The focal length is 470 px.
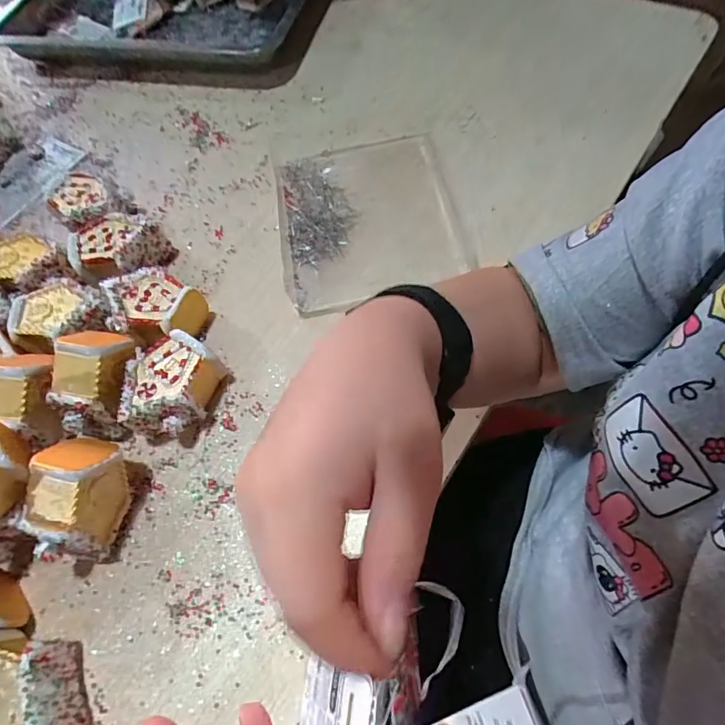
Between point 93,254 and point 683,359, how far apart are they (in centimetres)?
46.8

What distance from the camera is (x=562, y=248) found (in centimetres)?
30.1

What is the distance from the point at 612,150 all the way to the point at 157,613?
0.592 m

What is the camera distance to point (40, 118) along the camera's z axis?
0.622m

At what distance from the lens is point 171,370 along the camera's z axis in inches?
14.67

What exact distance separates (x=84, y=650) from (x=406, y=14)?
75.1 centimetres

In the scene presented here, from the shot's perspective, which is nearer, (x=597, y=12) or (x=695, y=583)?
(x=695, y=583)

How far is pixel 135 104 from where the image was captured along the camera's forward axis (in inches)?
23.77

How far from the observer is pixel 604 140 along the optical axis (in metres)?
0.497

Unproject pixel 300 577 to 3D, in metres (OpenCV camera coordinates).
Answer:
(-0.018, 0.062, 0.134)

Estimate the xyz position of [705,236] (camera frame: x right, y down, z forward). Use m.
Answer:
(0.164, -0.060, 0.224)

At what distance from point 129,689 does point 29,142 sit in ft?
2.095

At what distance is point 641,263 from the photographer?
9.89 inches

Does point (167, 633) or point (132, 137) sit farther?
point (132, 137)

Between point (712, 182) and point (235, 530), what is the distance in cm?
36.0

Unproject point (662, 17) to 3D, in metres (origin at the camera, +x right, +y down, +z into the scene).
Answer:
(0.362, -0.416, 0.565)

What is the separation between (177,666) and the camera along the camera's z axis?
1.038 feet

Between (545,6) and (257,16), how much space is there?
1.221ft

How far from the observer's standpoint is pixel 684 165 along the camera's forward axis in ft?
0.783

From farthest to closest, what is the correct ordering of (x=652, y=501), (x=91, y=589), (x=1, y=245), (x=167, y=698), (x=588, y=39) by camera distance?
(x=588, y=39) > (x=1, y=245) > (x=91, y=589) > (x=167, y=698) > (x=652, y=501)

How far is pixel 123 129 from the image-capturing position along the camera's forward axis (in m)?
0.584

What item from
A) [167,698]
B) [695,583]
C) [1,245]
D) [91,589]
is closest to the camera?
[695,583]

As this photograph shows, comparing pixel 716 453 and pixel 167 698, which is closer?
pixel 716 453
